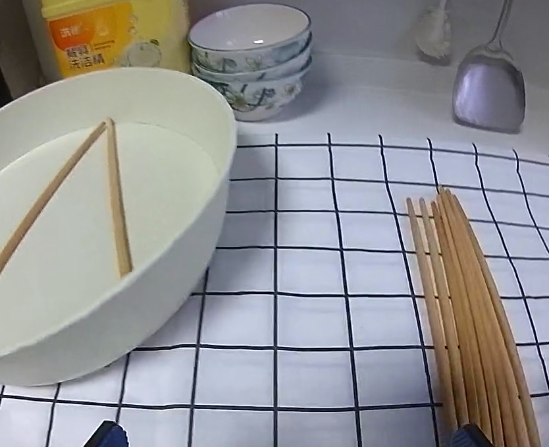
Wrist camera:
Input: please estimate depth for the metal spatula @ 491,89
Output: Roughly 0.378 metres from the viewpoint.
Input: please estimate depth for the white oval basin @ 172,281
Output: Roughly 0.209 metres from the viewpoint.
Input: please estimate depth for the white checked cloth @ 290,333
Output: Roughly 0.242 metres from the viewpoint.
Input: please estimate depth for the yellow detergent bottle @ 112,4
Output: Roughly 0.311 metres from the viewpoint.
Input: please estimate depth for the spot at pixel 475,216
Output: Roughly 0.319 metres from the viewpoint.
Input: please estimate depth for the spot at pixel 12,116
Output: Roughly 0.326 metres from the viewpoint.
